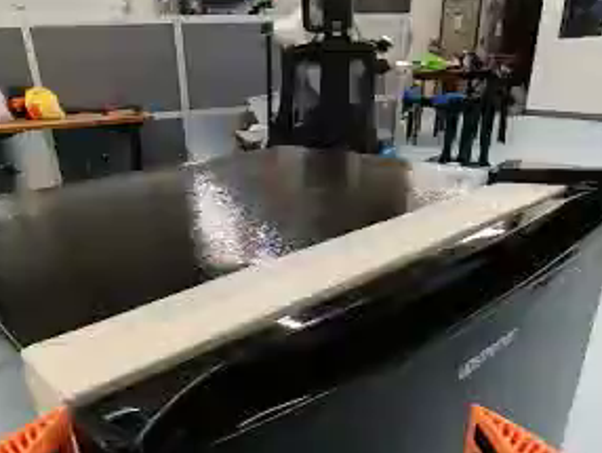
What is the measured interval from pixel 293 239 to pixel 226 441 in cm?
17.0

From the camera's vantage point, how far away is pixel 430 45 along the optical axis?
8.018 metres

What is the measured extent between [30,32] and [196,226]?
9.467ft

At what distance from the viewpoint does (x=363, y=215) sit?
0.371 m

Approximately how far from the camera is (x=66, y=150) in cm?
294.4

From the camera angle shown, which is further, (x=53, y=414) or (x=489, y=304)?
(x=489, y=304)

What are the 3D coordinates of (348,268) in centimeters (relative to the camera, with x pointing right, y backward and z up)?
(2.5, -27.0, -2.3)

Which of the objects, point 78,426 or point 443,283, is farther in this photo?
point 443,283

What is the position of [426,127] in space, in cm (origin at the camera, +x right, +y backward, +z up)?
(128.9, -559.8, 99.1)

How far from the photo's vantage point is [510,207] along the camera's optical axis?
38.6cm

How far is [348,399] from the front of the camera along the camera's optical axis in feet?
0.696

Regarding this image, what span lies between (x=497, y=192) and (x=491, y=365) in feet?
0.528

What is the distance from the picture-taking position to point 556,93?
23.804 feet

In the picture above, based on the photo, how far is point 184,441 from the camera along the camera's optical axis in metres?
0.158

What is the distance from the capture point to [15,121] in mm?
2511

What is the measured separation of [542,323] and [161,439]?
0.978 ft

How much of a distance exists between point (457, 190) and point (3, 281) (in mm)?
340

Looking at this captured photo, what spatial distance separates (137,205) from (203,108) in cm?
306.4

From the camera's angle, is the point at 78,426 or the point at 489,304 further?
the point at 489,304

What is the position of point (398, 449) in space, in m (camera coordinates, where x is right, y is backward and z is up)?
(0.051, -0.252, -0.117)

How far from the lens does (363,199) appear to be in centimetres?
41.2
